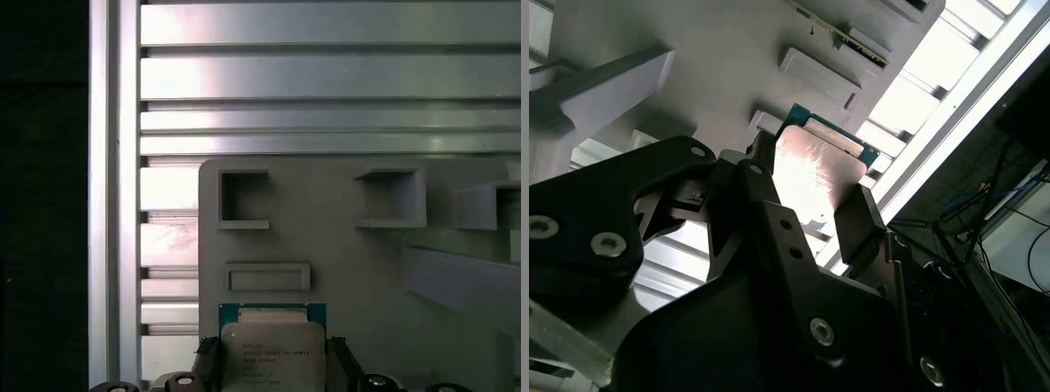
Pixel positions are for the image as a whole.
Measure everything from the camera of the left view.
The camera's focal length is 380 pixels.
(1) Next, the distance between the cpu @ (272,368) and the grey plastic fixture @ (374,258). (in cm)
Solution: 13.6
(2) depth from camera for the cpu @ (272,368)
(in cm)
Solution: 14.9
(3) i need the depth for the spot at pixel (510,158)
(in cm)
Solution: 27.3
